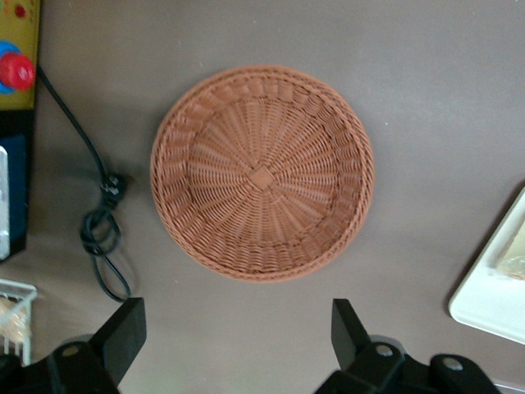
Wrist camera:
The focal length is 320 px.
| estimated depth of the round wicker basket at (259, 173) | 456 millimetres |
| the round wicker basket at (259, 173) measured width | 291 millimetres |
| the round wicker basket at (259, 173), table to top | 59 millimetres |
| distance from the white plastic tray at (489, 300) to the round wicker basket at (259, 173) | 433 millimetres |
